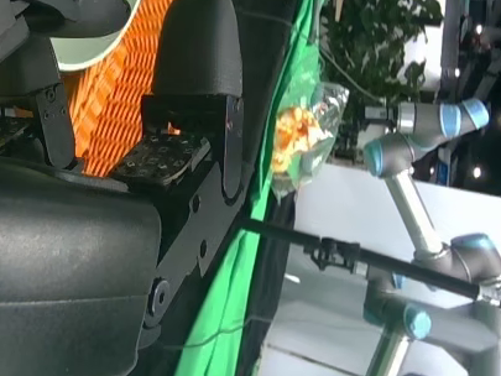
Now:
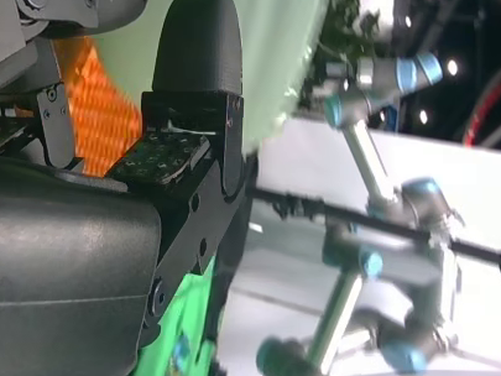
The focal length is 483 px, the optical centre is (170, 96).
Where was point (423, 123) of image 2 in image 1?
[476, 177]
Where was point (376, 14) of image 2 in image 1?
[422, 63]
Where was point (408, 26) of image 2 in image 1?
[457, 77]
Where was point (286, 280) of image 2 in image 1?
[325, 337]
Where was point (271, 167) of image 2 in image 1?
[309, 215]
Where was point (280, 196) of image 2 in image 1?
[313, 238]
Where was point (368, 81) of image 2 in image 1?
[408, 124]
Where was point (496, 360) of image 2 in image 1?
out of view
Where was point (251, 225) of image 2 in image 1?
[287, 276]
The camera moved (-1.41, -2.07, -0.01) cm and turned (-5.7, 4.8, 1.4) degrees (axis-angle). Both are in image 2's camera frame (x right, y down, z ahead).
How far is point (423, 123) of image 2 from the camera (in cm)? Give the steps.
Match in image 1: (476, 177)
Lens distortion: too large to triangulate
Depth: about 523.8 cm
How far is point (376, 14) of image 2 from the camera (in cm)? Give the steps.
Match in image 1: (422, 63)
Lens distortion: small
Corrected for the turn = (422, 63) rotated by (5.7, -4.8, -1.4) degrees = (374, 11)
Disparity in y = 11 - 14 = -3 px, too small to triangulate
Depth: about 403.1 cm
